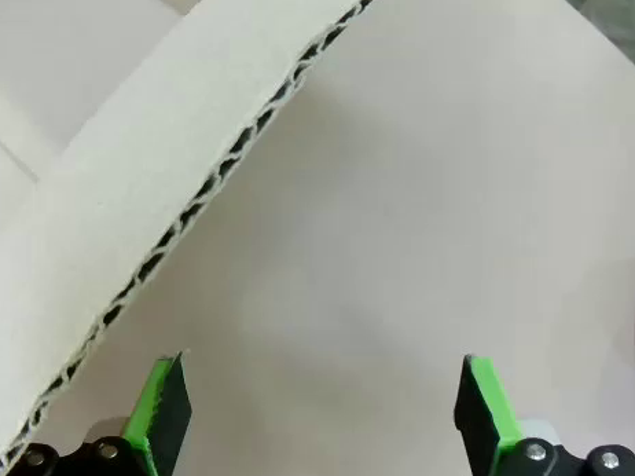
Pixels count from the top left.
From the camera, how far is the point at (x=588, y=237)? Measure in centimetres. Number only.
28.4
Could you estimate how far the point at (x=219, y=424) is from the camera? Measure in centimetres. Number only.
24.0
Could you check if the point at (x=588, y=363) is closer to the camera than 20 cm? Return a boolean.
False
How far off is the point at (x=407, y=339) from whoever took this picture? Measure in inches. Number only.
10.2
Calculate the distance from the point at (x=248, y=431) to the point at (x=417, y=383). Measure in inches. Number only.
3.6
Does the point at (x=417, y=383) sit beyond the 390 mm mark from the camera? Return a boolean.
False
